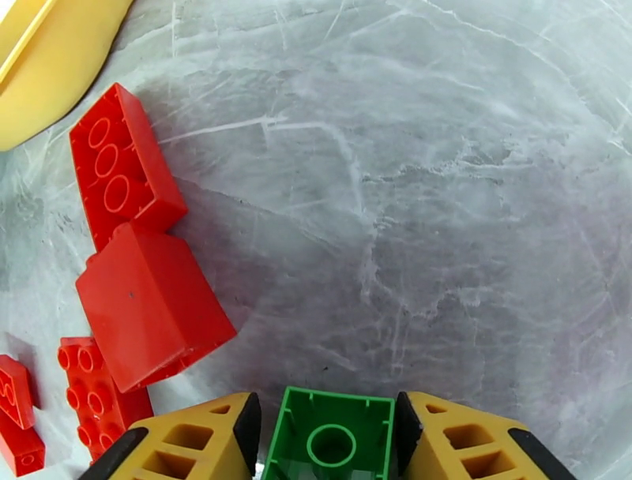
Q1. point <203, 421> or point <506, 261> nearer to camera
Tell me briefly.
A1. Point <203, 421> is the nearer one.

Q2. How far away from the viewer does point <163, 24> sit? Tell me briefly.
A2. Somewhere near 131 millimeters.

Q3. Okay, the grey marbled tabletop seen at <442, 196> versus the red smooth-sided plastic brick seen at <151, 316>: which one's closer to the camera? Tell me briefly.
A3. Should be the red smooth-sided plastic brick.

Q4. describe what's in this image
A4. A gripper with yellow and black fingers holds a green toy brick over a grey marbled surface, with several red toy bricks on the left and part of a yellow object in the top-left corner.

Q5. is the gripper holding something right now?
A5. Yes, a green brick.

